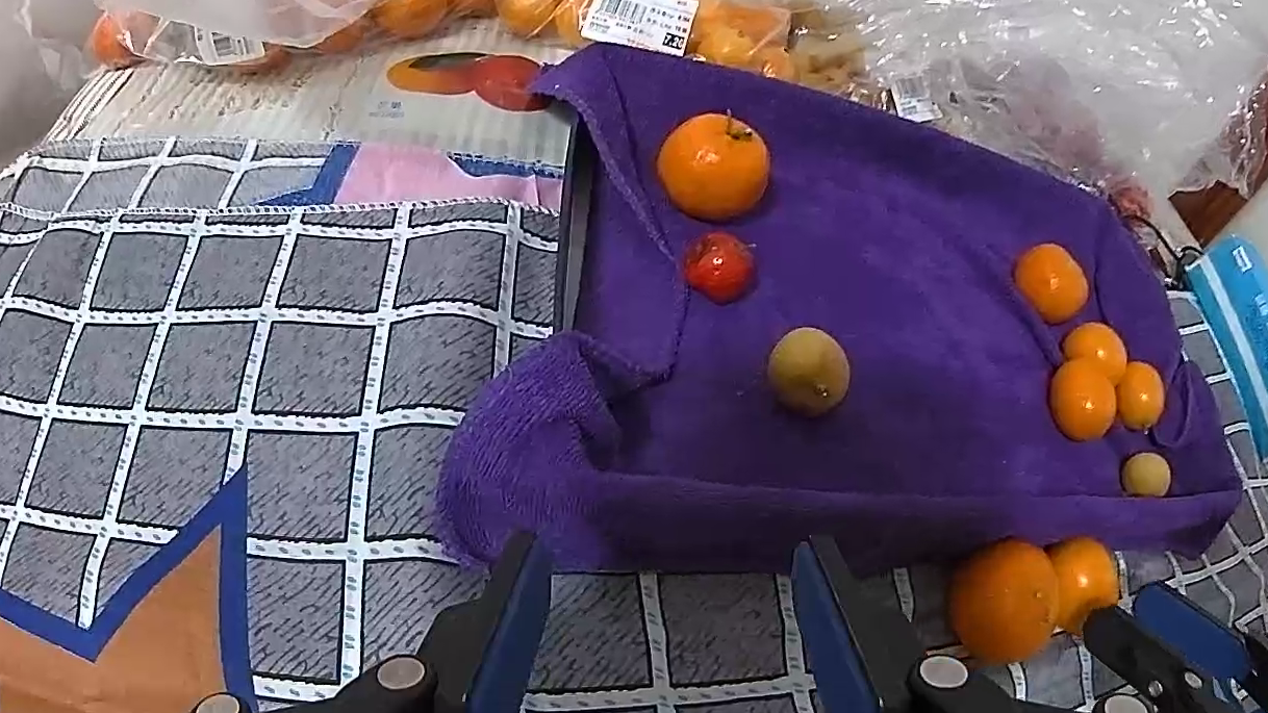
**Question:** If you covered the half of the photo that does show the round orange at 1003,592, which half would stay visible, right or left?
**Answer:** left

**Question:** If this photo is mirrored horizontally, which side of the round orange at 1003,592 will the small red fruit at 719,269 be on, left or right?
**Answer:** right

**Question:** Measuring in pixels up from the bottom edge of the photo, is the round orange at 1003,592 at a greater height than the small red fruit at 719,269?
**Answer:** no

